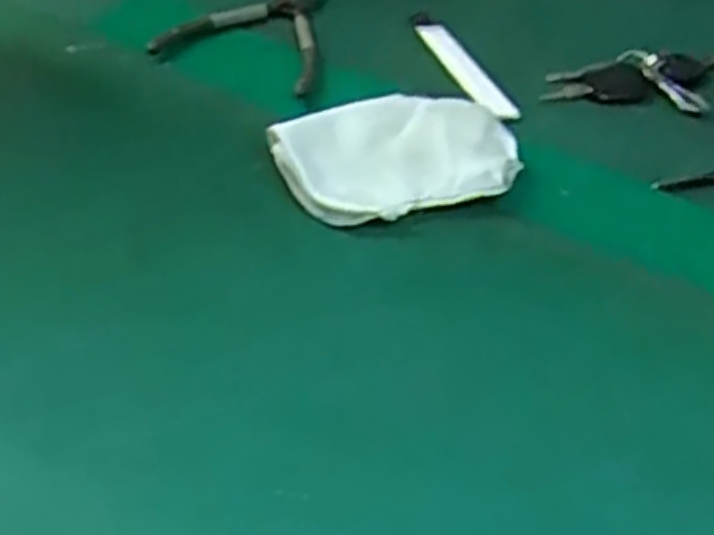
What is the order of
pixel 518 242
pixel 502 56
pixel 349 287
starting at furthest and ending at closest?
1. pixel 502 56
2. pixel 518 242
3. pixel 349 287

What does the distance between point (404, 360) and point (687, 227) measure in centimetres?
20.5

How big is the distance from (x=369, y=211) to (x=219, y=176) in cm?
8.7

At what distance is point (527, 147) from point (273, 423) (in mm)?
260

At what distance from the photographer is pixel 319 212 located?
0.506m

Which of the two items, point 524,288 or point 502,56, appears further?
point 502,56

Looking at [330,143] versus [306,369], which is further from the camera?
[330,143]

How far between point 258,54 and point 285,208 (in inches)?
5.92

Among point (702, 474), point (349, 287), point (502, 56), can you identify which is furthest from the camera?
point (502, 56)

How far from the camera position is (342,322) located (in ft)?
1.488

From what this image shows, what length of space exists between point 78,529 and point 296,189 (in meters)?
0.226

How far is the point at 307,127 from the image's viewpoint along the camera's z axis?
1.735 ft

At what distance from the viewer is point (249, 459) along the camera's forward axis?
39.4cm

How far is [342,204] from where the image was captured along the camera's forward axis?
0.502 metres

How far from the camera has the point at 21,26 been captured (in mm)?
576

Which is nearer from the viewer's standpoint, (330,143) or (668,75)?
(330,143)

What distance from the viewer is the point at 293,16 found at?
2.162ft

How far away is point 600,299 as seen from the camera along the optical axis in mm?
492

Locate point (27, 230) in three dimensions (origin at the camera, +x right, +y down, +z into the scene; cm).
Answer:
(-17.0, -1.9, 48.7)

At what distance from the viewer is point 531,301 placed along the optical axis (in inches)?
18.97

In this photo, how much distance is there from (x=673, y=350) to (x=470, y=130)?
165 millimetres

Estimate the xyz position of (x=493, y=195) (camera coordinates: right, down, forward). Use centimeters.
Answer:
(7.3, -3.9, 52.9)

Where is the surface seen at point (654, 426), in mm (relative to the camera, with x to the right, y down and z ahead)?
(130, 70, 436)
